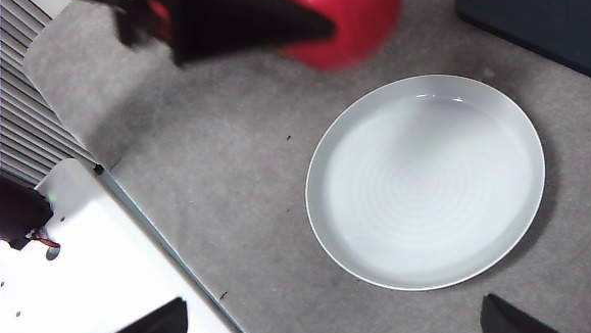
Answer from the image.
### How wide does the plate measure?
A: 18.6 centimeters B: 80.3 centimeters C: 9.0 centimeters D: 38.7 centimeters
A

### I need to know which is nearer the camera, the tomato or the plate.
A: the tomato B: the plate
A

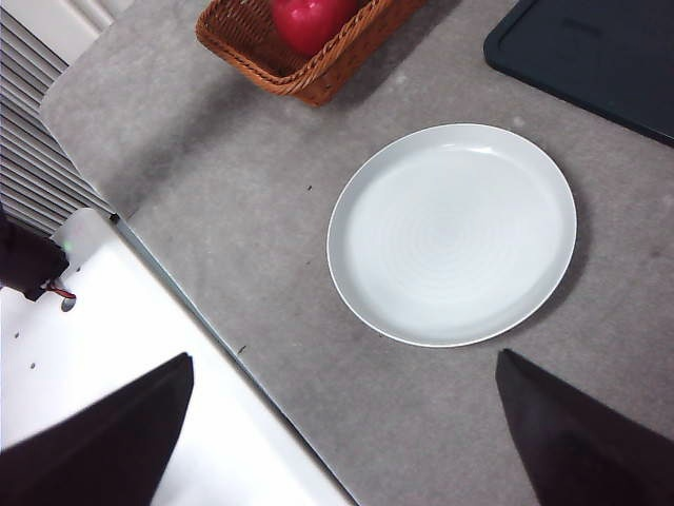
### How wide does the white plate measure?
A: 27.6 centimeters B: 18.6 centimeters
B

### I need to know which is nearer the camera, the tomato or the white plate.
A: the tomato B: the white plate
B

